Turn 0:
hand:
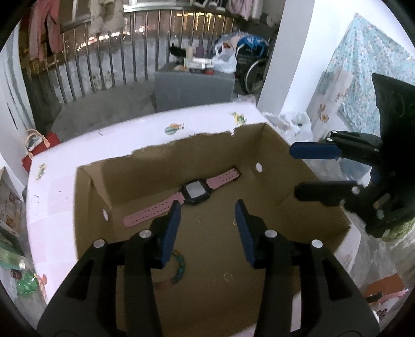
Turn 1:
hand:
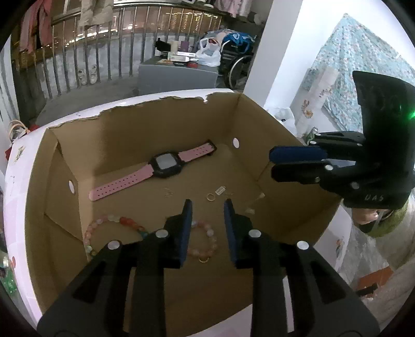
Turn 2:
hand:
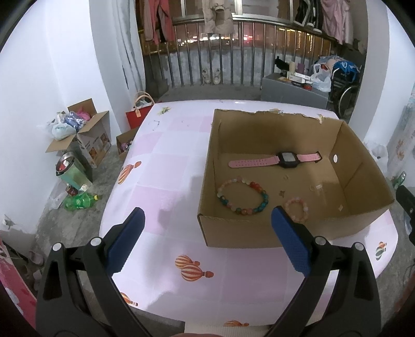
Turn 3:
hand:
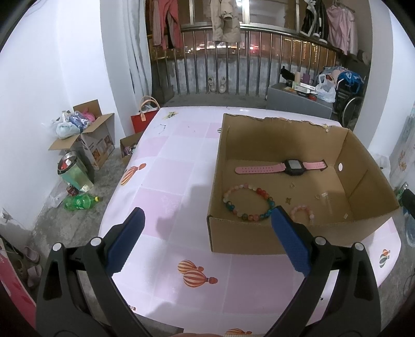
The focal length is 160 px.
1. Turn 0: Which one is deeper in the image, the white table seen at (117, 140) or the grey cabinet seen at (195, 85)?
the grey cabinet
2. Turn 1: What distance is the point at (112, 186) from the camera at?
20.5 cm
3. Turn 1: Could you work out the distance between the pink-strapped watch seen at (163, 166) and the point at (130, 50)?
207.5 cm
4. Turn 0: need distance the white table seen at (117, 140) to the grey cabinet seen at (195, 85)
79.7 cm
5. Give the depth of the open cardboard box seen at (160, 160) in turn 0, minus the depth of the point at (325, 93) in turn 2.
-69.0 cm
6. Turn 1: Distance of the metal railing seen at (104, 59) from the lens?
131.3 cm
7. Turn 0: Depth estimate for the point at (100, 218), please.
17.7 cm
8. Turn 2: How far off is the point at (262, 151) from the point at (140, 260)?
33.1 cm
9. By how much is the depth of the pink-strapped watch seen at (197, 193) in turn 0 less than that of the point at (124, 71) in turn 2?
75.4 cm
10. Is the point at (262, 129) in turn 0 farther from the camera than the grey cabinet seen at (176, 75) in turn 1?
no
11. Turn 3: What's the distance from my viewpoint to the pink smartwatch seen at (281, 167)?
32.6 cm
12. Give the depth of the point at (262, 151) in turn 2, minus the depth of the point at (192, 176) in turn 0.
7.7 cm
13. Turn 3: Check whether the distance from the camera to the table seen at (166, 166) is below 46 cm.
yes
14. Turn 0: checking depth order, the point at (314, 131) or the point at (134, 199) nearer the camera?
the point at (134, 199)
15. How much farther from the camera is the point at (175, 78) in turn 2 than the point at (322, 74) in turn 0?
104.6 cm
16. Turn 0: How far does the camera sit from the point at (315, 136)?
131.4 cm
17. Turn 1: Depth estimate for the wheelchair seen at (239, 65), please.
142.2 cm
